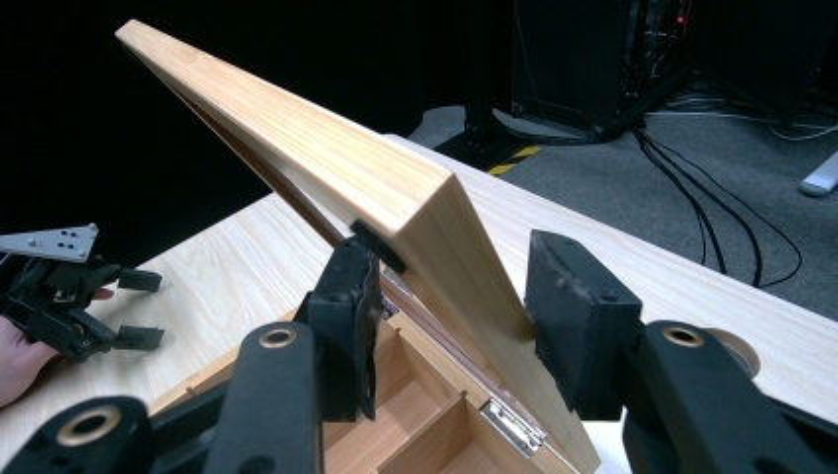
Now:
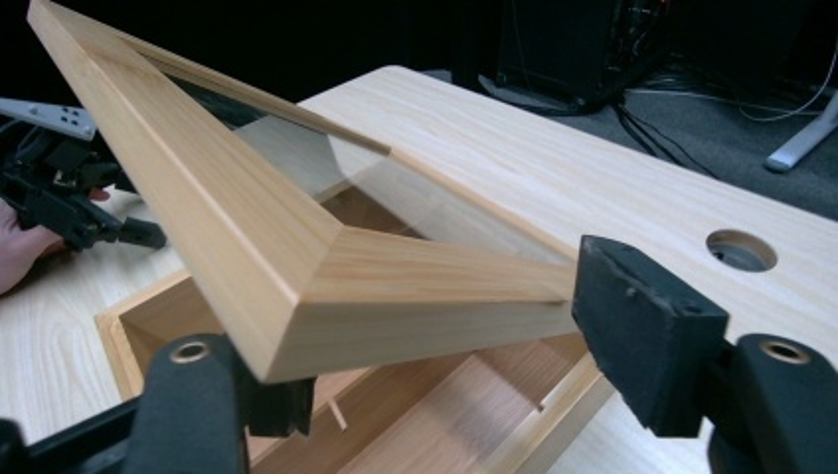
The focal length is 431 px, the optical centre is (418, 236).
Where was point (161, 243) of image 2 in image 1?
[155, 345]
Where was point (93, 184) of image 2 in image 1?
[96, 287]
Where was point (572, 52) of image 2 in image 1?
[586, 81]
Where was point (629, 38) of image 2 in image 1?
[646, 62]
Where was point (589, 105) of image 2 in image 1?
[608, 133]
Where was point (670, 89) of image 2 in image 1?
[694, 110]
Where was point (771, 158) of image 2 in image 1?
[807, 182]
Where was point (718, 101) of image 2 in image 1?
[746, 120]
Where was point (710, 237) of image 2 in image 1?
hidden
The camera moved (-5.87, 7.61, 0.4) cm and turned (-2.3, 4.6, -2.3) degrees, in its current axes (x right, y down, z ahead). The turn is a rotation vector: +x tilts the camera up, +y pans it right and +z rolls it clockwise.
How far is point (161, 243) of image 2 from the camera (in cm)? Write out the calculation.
Same point in image 1: (155, 345)
Lens distortion: small
Corrected for the turn = (155, 345) rotated by (2.3, -4.6, 2.3) degrees = (104, 320)
Parallax in y = 320 - 243 = 77 px
Pixels from centre = 320 - 236 = 84 px
Depth = (focal length × move down - pixels from centre × move ahead) / parallax = (431 × 7.61 - 84 × 0.4) / 77 = (3279.91 - 33.6) / 77 = 3246.31 / 77 = 42.2 cm
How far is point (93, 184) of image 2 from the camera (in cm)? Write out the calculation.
Same point in image 1: (96, 287)
Lens distortion: small
Corrected for the turn = (96, 287) rotated by (2.3, -4.6, 2.3) degrees = (38, 258)
Parallax in y = 258 - 184 = 74 px
Pixels from centre = 258 - 236 = 22 px
Depth = (focal length × move down - pixels from centre × move ahead) / parallax = (431 × 7.61 - 22 × 0.4) / 74 = (3279.91 - 8.8) / 74 = 3271.11 / 74 = 44.2 cm
